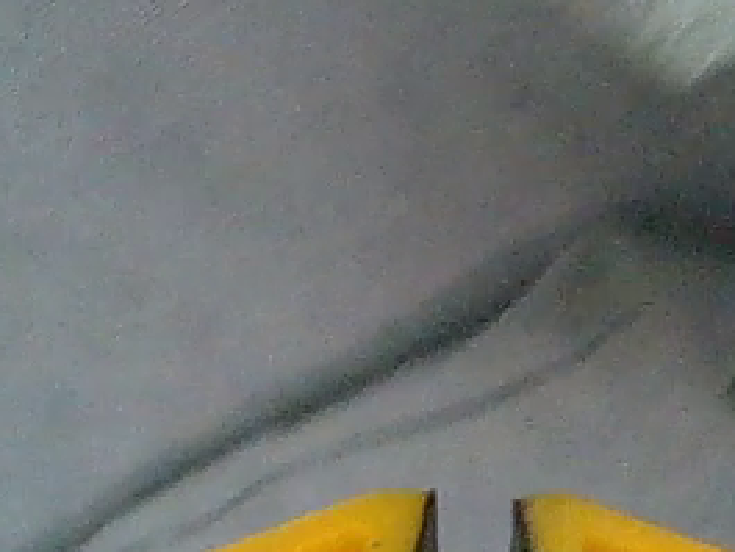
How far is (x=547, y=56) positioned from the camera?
0.097 metres

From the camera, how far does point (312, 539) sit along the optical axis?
0.274ft

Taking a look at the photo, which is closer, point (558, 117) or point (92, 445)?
point (558, 117)

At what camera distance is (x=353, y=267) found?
119 mm

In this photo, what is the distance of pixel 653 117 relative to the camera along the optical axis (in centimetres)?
9.7

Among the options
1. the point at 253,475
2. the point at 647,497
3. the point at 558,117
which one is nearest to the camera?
the point at 558,117

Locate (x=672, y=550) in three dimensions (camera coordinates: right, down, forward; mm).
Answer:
(22, 20, 79)

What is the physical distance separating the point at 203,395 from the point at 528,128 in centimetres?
5.9

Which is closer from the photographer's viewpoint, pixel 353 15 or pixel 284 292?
pixel 353 15

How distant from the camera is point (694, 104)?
9.5cm

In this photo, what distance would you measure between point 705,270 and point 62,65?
7.0 centimetres

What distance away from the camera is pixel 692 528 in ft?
0.408

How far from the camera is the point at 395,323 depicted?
12.2 centimetres

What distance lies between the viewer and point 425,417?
0.129m

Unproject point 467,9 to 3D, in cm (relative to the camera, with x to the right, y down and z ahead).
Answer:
(0.9, -2.4, 9.7)

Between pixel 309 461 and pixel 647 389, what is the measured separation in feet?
0.150

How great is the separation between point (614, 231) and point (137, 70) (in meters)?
0.052

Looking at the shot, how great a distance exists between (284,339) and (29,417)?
0.045 meters

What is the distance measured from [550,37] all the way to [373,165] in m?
0.024

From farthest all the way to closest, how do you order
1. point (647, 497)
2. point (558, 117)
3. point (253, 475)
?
1. point (253, 475)
2. point (647, 497)
3. point (558, 117)

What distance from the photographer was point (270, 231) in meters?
0.121

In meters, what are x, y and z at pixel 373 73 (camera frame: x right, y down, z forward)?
(0.001, -0.020, 0.105)
